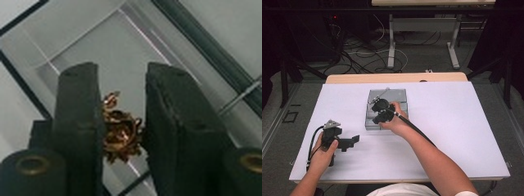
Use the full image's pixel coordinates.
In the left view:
Q: How much distance separates the camera from the small gold ornament seen at column 121, row 130? Roughly is fine. Tell me briefly.
A: Its depth is about 10 cm.
Q: Where along the depth axis is the spot at column 175, row 70, counting from the camera? Roughly is fine. Tell me briefly.
A: Roughly 10 cm from the viewpoint.
Q: Please determine how far apart the spot at column 210, row 148 and the small gold ornament seen at column 121, row 130 are. Roughly is fine. Tell me briefly.
A: Roughly 3 cm in a straight line.
Q: How far does the spot at column 105, row 68 lie from the point of view of this shot? Roughly is fine. Tell me briefly.
A: Looks like 17 cm.
Q: Which is more close to camera, the spot at column 22, row 34 or the spot at column 210, row 148? Tell me briefly.
A: The spot at column 210, row 148 is closest.
Q: Work out how far the spot at column 199, row 150 is from the camera's viewpoint. Roughly is fine. Tell me briefly.
A: The spot at column 199, row 150 sits about 8 cm away.
Q: I need the actual distance from the spot at column 199, row 150 to the spot at column 105, row 68, not the on-screen one. Roughly is fine. Tell me briefly.
A: roughly 10 cm
